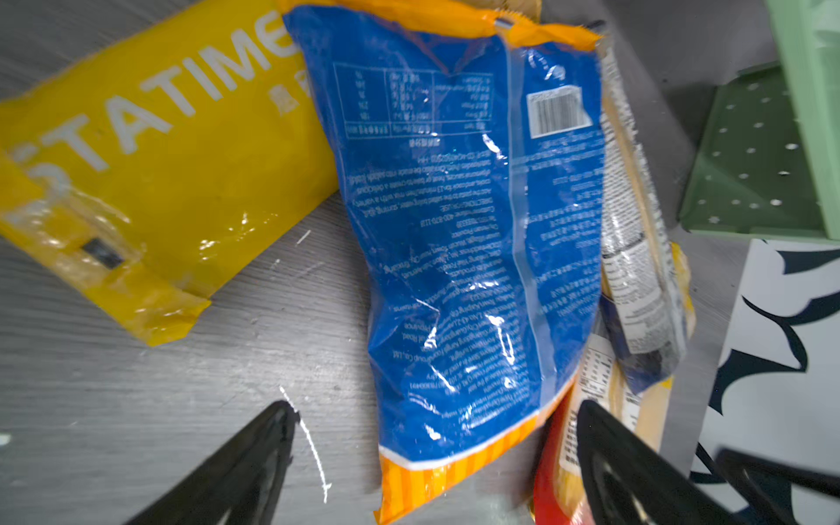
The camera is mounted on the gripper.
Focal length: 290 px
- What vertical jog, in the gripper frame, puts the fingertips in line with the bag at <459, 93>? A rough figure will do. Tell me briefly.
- Around 88 millimeters up, I think.
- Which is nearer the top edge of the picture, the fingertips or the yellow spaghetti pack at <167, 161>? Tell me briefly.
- The yellow spaghetti pack at <167, 161> is nearer the top of the picture than the fingertips.
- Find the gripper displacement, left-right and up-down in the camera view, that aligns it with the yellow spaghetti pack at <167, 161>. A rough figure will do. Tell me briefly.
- It needs 88 millimeters to the left and 69 millimeters up.
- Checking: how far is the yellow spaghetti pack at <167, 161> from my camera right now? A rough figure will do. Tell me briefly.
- 99 millimeters from the camera.
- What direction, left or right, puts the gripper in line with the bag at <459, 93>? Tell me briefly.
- My answer: right.
